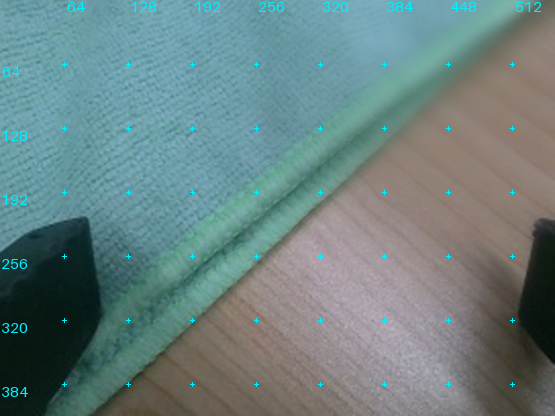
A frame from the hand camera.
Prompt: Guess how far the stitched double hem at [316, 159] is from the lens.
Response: 10.6 cm

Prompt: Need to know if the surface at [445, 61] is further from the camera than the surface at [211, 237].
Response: yes

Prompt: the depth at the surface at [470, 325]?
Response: 9.6 cm

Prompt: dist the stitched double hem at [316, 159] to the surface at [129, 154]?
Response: 4.3 cm

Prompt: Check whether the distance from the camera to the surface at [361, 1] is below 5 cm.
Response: no

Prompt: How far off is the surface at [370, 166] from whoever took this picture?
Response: 11.2 cm

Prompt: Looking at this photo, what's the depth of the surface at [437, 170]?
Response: 11.1 cm

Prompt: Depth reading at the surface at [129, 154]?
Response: 9.2 cm

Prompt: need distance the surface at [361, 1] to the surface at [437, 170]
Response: 5.1 cm

